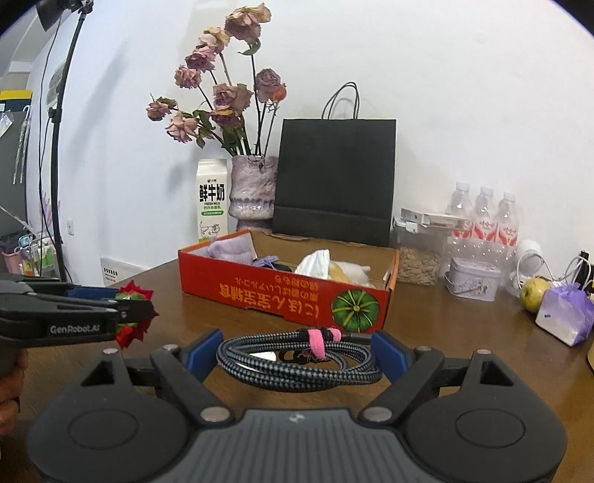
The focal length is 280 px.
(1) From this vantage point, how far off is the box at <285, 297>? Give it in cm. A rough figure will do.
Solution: 36
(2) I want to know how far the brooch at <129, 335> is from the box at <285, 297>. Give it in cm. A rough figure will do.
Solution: 20
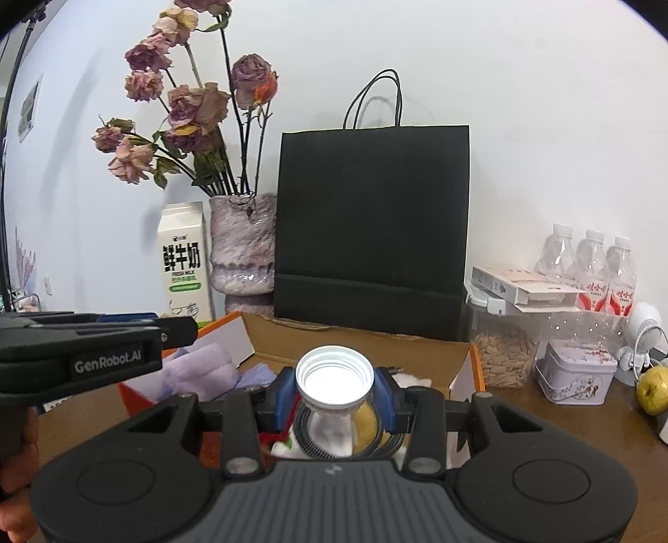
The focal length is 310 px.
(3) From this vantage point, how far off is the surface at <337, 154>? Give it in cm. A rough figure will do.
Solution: 36
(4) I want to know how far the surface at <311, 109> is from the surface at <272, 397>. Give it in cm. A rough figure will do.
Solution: 49
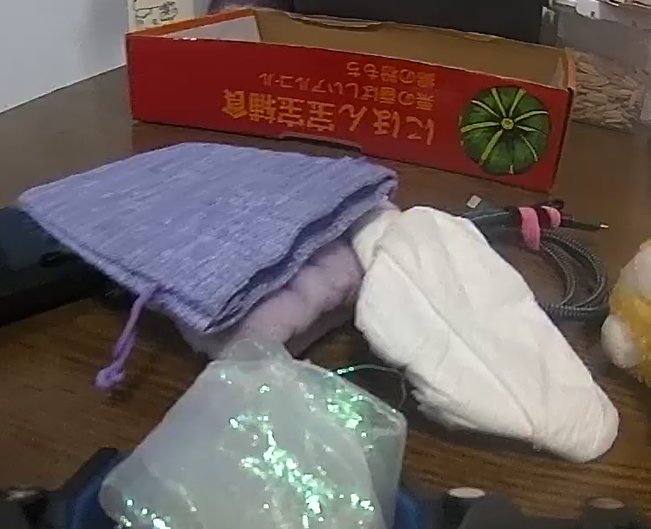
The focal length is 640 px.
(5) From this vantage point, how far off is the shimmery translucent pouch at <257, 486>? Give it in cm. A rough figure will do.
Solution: 10
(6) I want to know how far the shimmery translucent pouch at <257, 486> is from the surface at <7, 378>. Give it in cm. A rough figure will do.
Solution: 14
